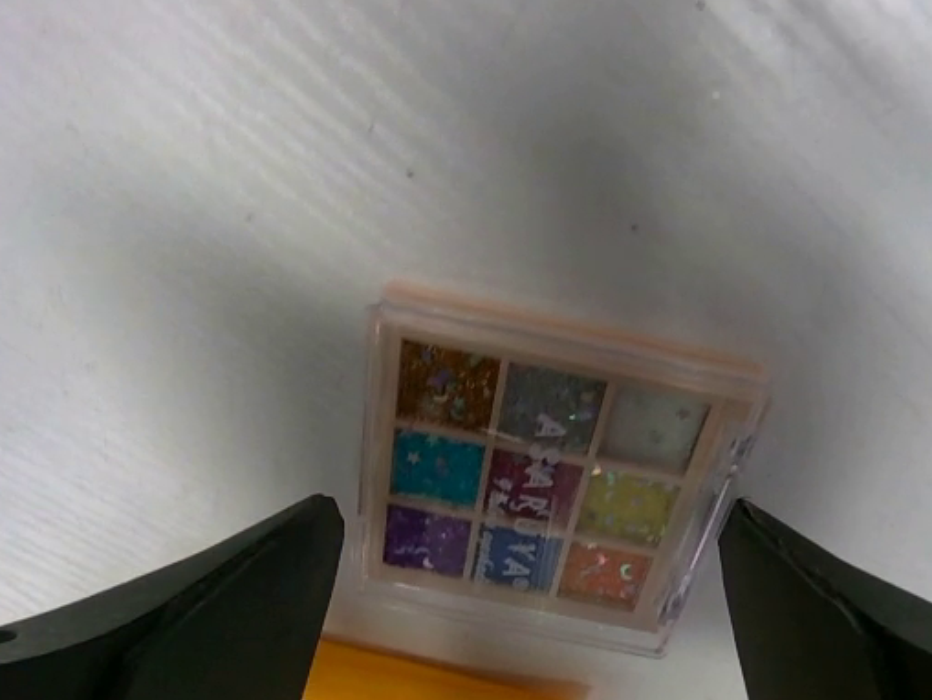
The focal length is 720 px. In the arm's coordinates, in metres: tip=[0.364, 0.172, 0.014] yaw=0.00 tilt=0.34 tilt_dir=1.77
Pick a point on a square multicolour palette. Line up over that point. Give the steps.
Square multicolour palette: pixel (552, 459)
Where the gripper would land: (528, 512)
Offset right in the image ≈ 0.005 m
Offset up in the image ≈ 0.014 m
Image right, in the arm's axes = (cos(yaw), sin(yaw)) = (cos(0.00), sin(0.00)) = (1.000, 0.000)
Image up, in the arm's axes = (-sin(yaw), cos(yaw)) = (0.000, 1.000)
Move = offset right · image right + offset up · image up = 0.005 · (1.000, 0.000) + 0.014 · (0.000, 1.000) = (0.005, 0.014) m
Goal = tip + move = (0.364, 0.172) + (0.005, 0.014) = (0.369, 0.186) m
Length of the move = √(0.005² + 0.014²) = 0.015 m
Lined up before moving (within 0.02 m)? 0.015 < 0.02, so yes
